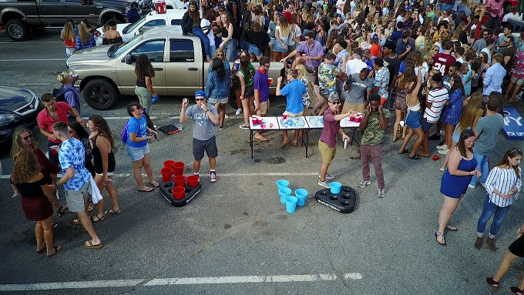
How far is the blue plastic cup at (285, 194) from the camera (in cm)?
632.8
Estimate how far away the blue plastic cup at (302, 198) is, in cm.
632.8
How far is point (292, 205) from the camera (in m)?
6.168
